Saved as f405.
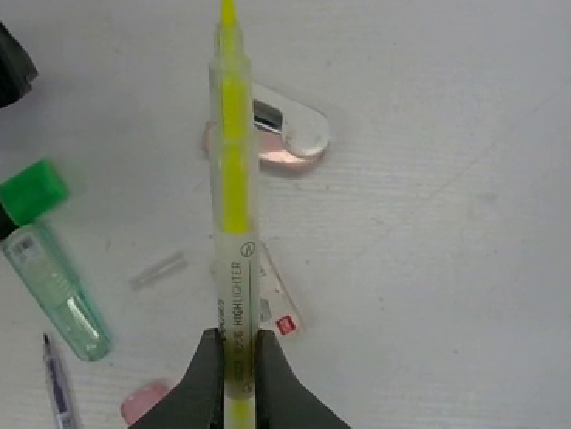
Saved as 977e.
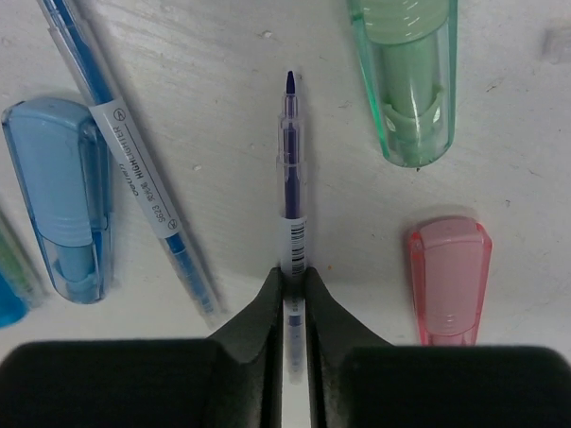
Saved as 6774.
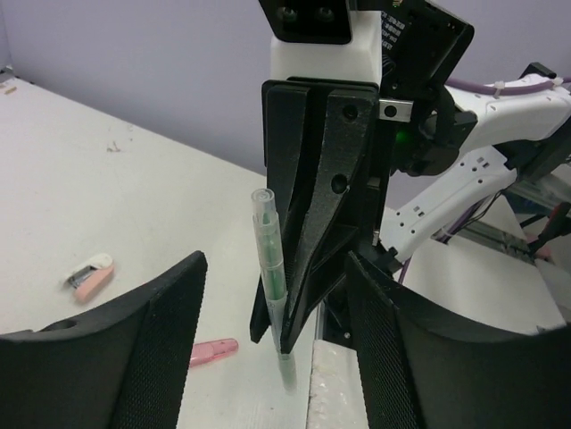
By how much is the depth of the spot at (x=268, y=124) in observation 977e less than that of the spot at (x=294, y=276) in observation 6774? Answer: 1.9 inches
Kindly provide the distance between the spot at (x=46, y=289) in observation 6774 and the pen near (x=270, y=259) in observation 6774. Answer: Around 17.2 inches
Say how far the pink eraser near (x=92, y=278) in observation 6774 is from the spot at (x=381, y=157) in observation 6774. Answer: Around 16.6 inches
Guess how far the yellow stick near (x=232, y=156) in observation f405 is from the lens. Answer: Around 4.7 inches
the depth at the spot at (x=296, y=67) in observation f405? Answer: Around 13.8 inches
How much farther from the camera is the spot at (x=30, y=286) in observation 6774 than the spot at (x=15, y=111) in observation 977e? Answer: 13.0 inches
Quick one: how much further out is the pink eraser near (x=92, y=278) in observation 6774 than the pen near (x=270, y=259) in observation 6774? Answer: Around 12.3 inches
